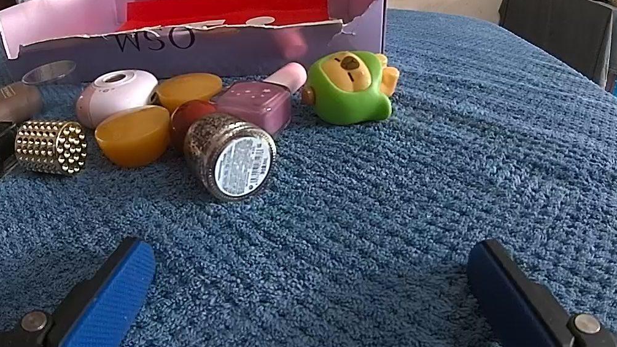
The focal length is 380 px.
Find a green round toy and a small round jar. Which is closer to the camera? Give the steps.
Green round toy: pixel (349, 88), depth ≈ 18.4 cm
Small round jar: pixel (229, 154), depth ≈ 13.5 cm
Depths: 13.5 < 18.4
Closer: small round jar
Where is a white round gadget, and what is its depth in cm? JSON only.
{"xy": [120, 90], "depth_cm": 18.6}
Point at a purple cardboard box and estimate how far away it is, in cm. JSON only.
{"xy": [72, 24], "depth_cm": 34.4}
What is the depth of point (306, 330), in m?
0.093
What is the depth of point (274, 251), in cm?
12.0
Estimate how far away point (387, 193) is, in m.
0.147
